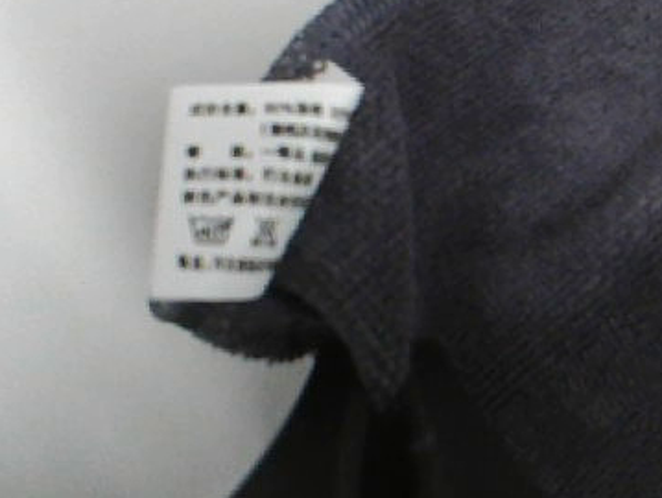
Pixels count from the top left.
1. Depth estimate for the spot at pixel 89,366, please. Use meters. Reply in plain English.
I'd say 0.173m.
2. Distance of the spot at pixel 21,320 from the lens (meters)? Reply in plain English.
I'd estimate 0.176m.
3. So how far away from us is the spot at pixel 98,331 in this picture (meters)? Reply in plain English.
I'd estimate 0.175m.
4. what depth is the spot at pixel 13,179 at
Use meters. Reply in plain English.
Looks like 0.181m.
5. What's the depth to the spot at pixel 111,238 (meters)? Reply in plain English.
The camera is 0.179m from the spot at pixel 111,238.
